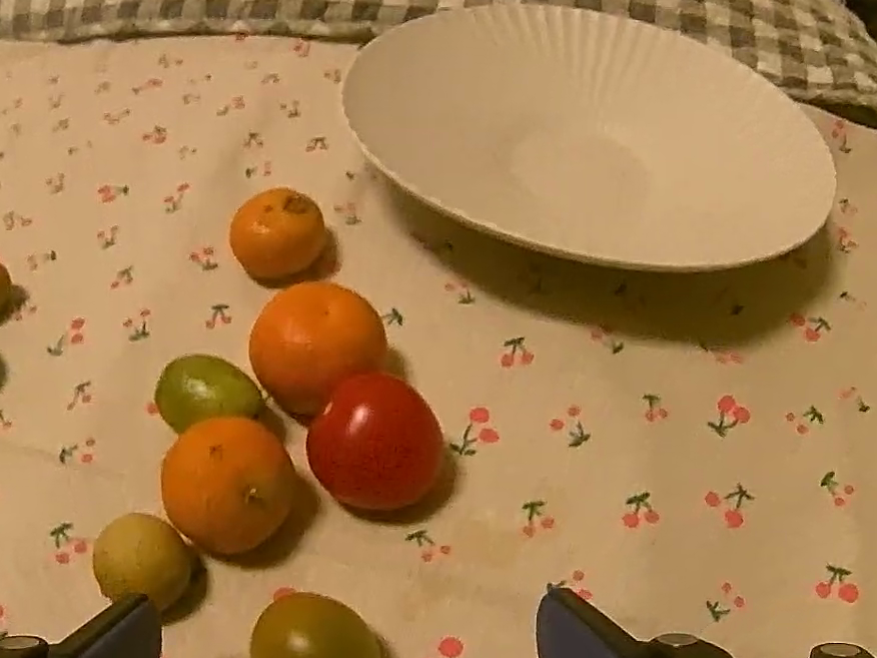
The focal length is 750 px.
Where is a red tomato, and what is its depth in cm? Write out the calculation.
Position in the image: (373, 441)
Endpoints: (328, 397), (428, 497)
Span in the image = √((428 − 328)² + (497 − 397)²) = 141 px
Physical span ≈ 3.9 cm
Depth = focal length × physical span ÷ span in the image = 750 × 3.9 ÷ 141 = 20.7 cm
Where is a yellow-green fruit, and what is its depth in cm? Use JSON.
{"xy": [314, 652], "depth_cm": 16.8}
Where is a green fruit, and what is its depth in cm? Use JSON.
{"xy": [208, 392], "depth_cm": 21.5}
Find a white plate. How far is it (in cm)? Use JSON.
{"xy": [653, 63], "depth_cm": 32.3}
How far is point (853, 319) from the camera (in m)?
0.25
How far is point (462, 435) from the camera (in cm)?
22.8
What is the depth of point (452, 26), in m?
0.33
